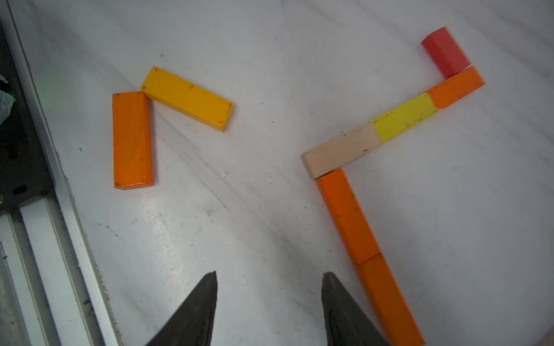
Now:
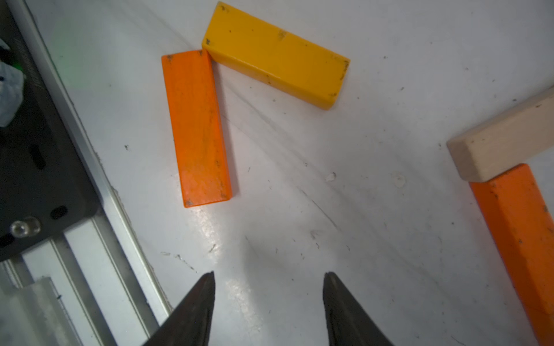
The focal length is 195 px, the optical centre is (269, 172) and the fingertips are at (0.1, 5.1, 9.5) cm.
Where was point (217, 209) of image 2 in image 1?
[141, 193]
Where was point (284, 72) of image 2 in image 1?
[191, 107]
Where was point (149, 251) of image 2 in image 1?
[85, 222]
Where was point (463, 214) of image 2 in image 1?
[312, 201]
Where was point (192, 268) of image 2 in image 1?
[117, 235]
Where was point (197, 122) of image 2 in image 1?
[131, 134]
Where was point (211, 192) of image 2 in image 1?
[135, 178]
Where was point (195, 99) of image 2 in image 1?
[132, 120]
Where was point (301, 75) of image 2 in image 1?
[202, 110]
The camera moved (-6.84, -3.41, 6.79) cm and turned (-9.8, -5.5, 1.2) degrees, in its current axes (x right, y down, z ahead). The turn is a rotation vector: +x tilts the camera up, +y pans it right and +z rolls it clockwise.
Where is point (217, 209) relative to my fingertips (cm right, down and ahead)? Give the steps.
Same point in image 1: (141, 193)
Lens distortion: small
With the camera's turn undone = (141, 193) rotated by (9.8, 5.5, -1.2) degrees = (167, 162)
Parallax in x = 167 − 217 = -50 px
Pixels from centre = 167 − 269 = -102 px
Depth = (focal length × move right − pixels from centre × move ahead) / parallax = (195 × (-6.84) − (-102) × 6.79) / (-50) = (-1333.8 − (-692.58)) / (-50) = -641.22 / (-50) = 12.8 cm
Right of the camera ≈ -3.4 cm
Down from the camera ≈ 2.2 cm
From the fingertips = (right, down, depth) − fingertips = (-3.4, 2.2, 12.8) − (0.1, 5.1, 9.5) = (-3.5, -2.9, 3.3) cm
If I closed now, would that point be between the fingertips? no
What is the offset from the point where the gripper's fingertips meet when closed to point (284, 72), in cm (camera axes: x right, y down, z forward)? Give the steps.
Same point in image 1: (191, 107)
Lens distortion: small
With the camera's turn undone = (191, 107) rotated by (9.8, 5.5, -1.2) degrees = (205, 72)
Parallax in x = 205 − 284 = -79 px
Pixels from centre = 205 − 269 = -64 px
Depth = (focal length × move right − pixels from centre × move ahead) / parallax = (195 × (-6.84) − (-64) × 6.79) / (-79) = (-1333.8 − (-434.56)) / (-79) = -899.24 / (-79) = 11.4 cm
Right of the camera ≈ 0.9 cm
Down from the camera ≈ -5.4 cm
From the fingertips = (right, down, depth) − fingertips = (0.9, -5.4, 11.4) − (0.1, 5.1, 9.5) = (0.8, -10.5, 1.9) cm
If I closed now, would that point be between the fingertips? no
